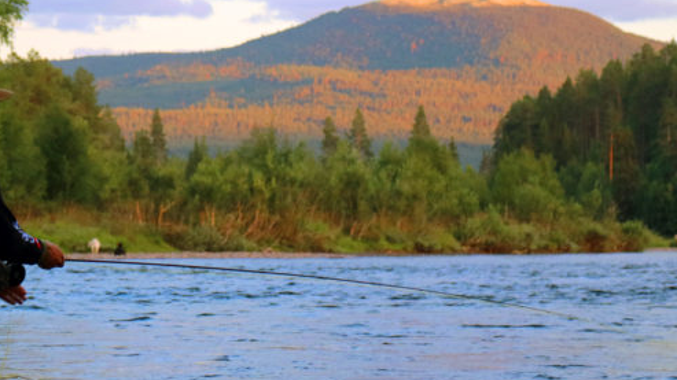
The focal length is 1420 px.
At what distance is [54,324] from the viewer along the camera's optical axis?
68.2 feet

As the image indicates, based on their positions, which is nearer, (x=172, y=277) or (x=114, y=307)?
(x=114, y=307)

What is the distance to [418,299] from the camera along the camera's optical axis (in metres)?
30.4

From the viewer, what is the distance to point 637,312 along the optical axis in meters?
25.9

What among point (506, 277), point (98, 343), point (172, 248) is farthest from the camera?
point (172, 248)

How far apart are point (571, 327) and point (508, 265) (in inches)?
1667

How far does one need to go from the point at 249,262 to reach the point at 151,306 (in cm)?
3459

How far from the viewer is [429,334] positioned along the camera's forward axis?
63.1 ft

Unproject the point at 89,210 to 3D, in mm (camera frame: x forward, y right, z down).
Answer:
(73310, -12897, 1082)

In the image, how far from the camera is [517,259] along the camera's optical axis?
7563cm

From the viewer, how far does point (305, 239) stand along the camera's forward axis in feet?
255

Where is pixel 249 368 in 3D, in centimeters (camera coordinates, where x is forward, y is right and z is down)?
(1393, -87, 174)

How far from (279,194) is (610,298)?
4528 cm

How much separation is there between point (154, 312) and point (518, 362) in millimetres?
11077

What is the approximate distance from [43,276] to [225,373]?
1192 inches

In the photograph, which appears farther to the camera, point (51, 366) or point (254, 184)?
point (254, 184)

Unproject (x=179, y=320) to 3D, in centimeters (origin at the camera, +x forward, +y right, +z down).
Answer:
(2219, -249, 203)

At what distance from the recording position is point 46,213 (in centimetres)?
7152

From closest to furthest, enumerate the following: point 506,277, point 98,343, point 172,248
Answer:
point 98,343 < point 506,277 < point 172,248

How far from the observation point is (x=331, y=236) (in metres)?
80.3

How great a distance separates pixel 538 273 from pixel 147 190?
1099 inches

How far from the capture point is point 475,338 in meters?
18.5
